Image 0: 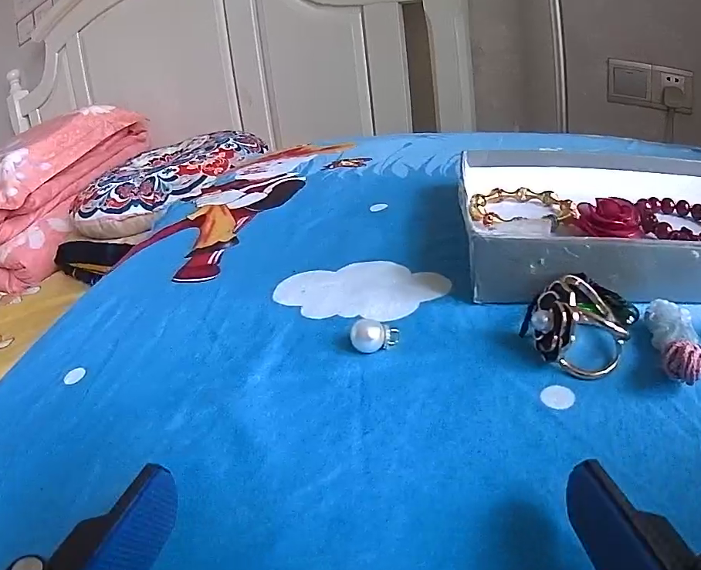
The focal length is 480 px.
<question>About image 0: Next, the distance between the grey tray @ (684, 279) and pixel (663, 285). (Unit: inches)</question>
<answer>0.4 inches</answer>
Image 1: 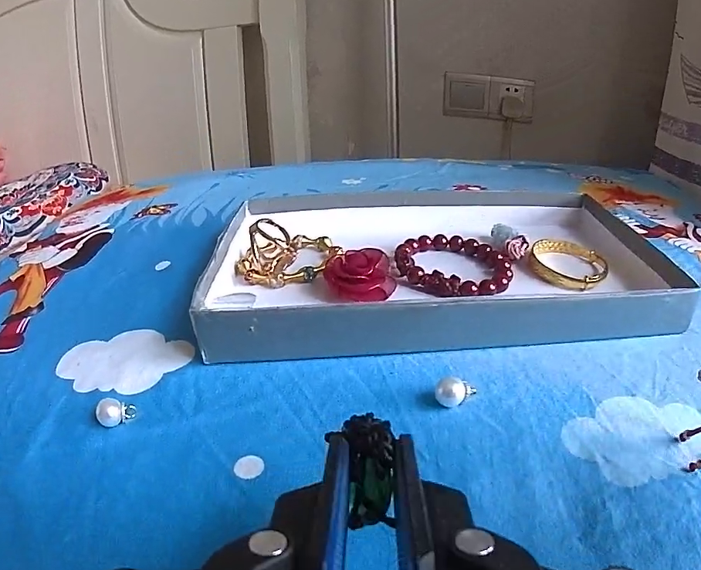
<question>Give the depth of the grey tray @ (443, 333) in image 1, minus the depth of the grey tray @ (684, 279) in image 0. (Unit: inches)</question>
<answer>2.1 inches</answer>
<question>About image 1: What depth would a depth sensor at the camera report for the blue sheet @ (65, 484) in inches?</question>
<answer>6.8 inches</answer>
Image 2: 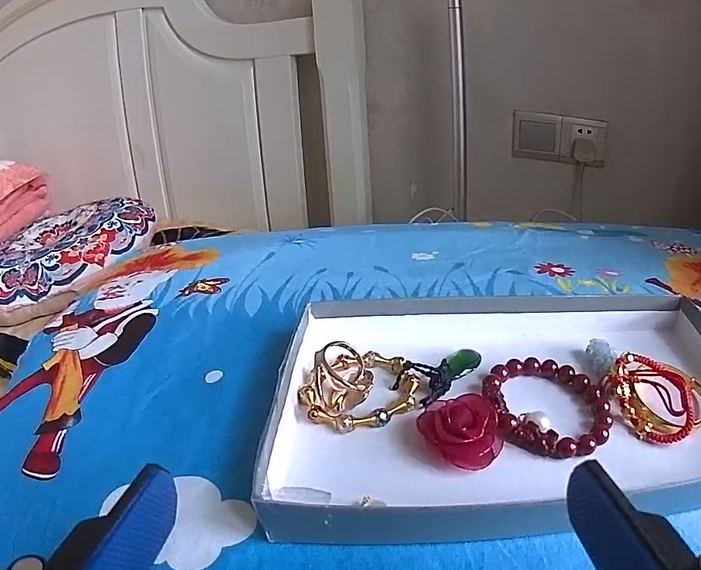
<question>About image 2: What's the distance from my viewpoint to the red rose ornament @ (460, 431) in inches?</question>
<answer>8.9 inches</answer>
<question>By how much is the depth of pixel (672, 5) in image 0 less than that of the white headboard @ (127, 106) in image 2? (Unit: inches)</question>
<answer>11.2 inches</answer>
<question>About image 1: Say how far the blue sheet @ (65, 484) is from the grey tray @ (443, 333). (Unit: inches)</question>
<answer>7.8 inches</answer>
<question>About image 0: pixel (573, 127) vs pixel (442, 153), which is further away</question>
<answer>pixel (573, 127)</answer>
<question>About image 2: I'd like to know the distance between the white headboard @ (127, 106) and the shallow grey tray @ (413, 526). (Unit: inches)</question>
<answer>40.4 inches</answer>
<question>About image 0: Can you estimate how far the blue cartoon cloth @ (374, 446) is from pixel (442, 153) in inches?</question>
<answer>15.1 inches</answer>
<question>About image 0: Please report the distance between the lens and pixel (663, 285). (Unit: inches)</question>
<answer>7.4 inches</answer>
